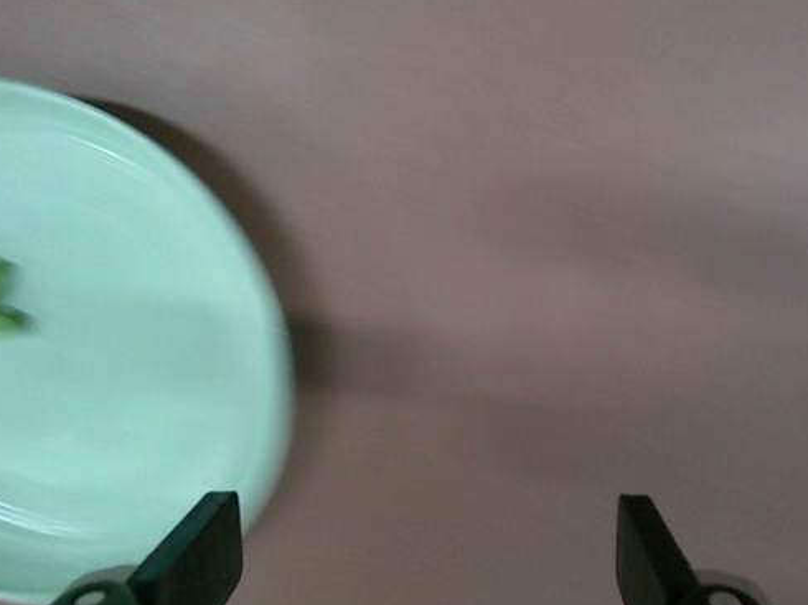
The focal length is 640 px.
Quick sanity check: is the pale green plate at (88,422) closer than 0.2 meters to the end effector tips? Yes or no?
Yes.
